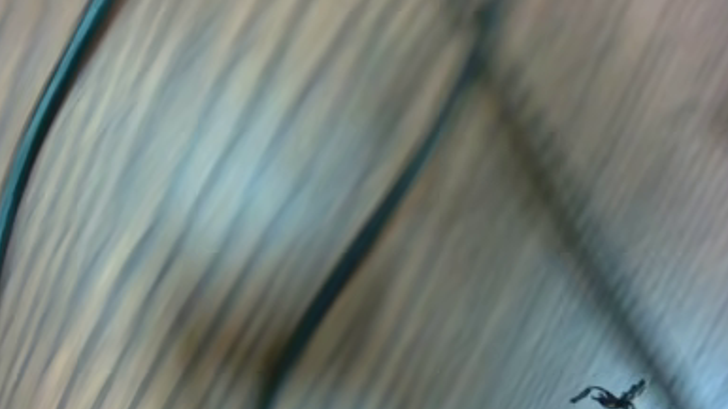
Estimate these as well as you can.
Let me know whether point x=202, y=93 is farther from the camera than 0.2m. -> no
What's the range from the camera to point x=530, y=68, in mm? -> approx. 158mm
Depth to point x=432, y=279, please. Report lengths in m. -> approx. 0.159m
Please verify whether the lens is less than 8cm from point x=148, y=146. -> no
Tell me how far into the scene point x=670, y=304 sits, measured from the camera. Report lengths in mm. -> approx. 159mm
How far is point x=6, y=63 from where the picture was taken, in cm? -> approx. 15.6cm
